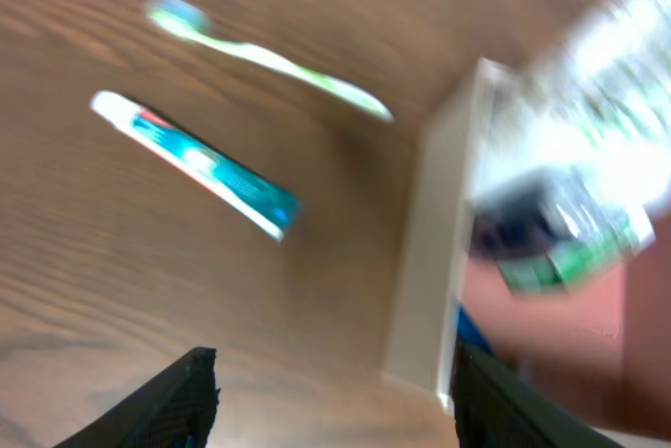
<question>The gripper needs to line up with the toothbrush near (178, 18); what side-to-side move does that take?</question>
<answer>Roughly 11.0 centimeters left.</answer>
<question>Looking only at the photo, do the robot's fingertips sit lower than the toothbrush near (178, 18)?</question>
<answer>Yes.</answer>
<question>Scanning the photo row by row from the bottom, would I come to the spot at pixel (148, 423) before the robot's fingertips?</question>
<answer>Yes.</answer>
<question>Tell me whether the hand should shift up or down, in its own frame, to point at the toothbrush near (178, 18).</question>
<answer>Shift up.</answer>
